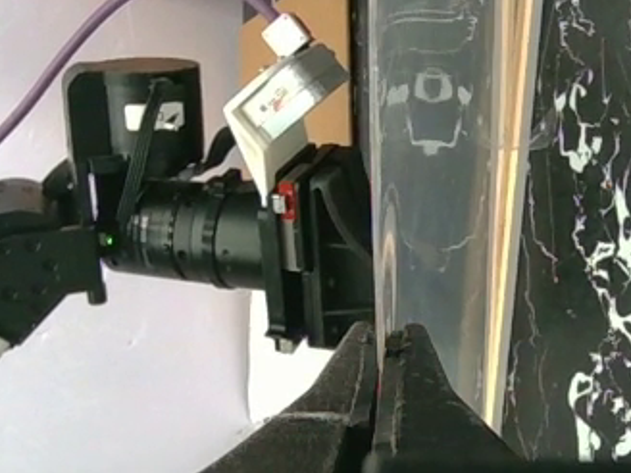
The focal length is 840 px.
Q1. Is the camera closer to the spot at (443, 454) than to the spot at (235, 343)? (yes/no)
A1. yes

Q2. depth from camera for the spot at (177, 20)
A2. 89.3 cm

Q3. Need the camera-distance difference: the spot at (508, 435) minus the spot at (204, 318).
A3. -47.5 cm

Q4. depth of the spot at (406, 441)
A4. 8.8 cm

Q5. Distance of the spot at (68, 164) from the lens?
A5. 48.1 cm

